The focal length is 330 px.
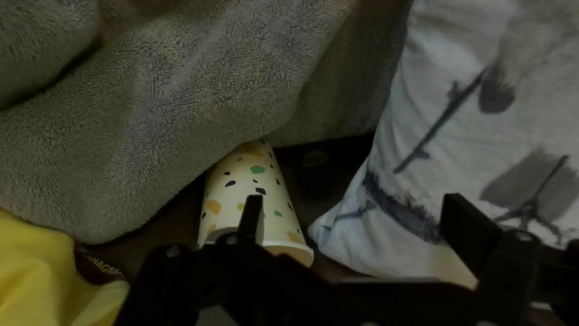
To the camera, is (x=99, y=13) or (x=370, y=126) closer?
(x=99, y=13)

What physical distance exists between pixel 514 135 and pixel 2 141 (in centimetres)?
26.5

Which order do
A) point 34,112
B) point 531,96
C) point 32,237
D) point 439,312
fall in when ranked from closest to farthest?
point 439,312 → point 531,96 → point 34,112 → point 32,237

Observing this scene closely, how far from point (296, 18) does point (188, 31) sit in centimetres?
6.8

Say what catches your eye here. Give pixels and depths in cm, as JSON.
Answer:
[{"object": "grey blanket", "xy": [180, 103], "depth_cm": 19.9}, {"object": "coffee cup", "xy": [249, 180], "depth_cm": 24.9}]

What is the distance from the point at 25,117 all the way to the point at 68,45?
47 millimetres

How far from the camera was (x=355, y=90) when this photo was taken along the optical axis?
0.283 meters

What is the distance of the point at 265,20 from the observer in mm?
207

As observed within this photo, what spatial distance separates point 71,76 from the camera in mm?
186

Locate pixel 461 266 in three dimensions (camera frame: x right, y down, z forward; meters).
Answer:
(0.104, 0.062, 0.205)

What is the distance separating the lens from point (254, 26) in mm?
206

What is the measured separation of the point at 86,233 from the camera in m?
0.233

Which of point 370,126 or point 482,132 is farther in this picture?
point 370,126

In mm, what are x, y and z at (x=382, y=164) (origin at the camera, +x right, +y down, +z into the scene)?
(61, -1, 223)

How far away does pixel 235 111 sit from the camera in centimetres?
20.8

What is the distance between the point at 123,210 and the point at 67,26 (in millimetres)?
119

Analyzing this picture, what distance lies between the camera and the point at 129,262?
0.279 metres

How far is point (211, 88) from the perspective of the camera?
200 mm
